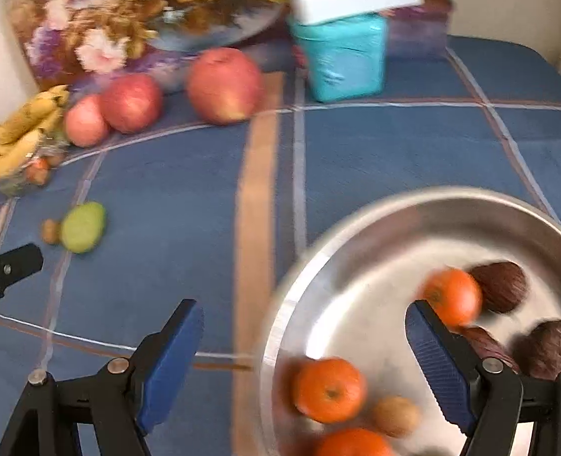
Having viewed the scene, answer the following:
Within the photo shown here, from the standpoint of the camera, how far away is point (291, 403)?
5.78 inches

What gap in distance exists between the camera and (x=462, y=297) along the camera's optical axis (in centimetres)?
13.8

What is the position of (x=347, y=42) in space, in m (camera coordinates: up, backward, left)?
(0.161, -0.224, -0.055)

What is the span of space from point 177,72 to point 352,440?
406 millimetres

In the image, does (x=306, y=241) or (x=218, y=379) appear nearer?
(x=218, y=379)

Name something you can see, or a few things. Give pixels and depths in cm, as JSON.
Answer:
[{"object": "small brown fruit", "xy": [396, 415], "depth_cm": 12.9}, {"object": "teal box", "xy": [341, 57], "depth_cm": 23.9}, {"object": "steel plate", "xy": [544, 258], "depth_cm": 14.8}]

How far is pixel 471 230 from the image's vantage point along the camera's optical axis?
175 millimetres

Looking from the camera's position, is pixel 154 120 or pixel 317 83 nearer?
pixel 317 83

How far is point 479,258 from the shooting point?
173 millimetres

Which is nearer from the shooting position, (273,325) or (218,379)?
(273,325)

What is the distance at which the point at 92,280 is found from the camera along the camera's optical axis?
0.768ft

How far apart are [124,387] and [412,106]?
11.83 inches

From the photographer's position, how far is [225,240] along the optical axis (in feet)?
0.725

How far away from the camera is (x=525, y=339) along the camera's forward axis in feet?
0.423

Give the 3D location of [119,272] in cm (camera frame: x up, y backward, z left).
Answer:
(-3.8, -23.2, 13.7)

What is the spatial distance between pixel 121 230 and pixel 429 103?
31.7cm

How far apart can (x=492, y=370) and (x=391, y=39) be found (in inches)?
13.69

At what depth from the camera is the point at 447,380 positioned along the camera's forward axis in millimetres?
70
